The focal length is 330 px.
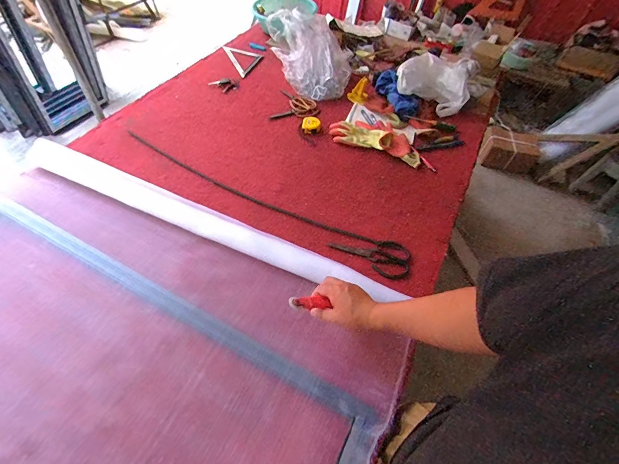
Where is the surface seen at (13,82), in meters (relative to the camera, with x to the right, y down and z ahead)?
(-1.885, -0.950, 2.080)

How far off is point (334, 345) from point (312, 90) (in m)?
1.041

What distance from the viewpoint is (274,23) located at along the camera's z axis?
1.426 meters

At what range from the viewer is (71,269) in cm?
80.3

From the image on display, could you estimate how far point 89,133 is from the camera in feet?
3.715

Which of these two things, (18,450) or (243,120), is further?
(243,120)

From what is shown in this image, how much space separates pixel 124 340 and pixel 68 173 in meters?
0.567

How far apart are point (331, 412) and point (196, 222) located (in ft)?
1.880

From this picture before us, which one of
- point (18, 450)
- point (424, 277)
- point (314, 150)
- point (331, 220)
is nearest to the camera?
point (18, 450)

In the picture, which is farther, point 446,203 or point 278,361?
point 446,203

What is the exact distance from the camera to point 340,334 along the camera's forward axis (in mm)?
747

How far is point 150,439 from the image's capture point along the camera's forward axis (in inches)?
24.47

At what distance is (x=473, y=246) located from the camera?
2.105m

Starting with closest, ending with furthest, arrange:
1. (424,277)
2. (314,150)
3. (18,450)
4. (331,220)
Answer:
1. (18,450)
2. (424,277)
3. (331,220)
4. (314,150)

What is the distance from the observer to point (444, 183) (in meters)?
1.101

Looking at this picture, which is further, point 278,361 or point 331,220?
point 331,220

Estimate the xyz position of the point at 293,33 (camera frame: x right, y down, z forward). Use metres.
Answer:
(-0.068, -0.833, 1.372)

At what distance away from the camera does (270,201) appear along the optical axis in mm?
997

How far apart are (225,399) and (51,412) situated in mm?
334

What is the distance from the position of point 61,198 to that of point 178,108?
53.9 centimetres

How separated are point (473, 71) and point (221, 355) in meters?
1.418

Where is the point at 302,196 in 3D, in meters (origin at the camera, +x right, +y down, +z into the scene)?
(-0.023, -0.111, 1.021)

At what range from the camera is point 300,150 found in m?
1.153
